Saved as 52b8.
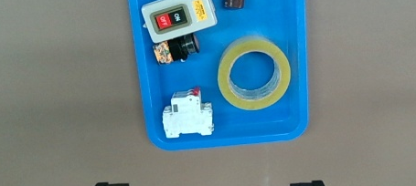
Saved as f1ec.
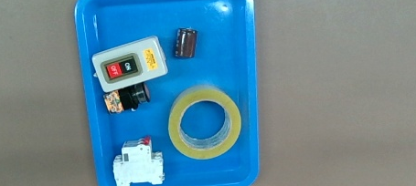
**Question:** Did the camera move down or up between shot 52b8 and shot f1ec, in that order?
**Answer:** Up.

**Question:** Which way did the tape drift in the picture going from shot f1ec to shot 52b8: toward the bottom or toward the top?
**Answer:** Toward the top.

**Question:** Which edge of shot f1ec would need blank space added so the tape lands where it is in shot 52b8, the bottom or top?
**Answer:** Bottom.

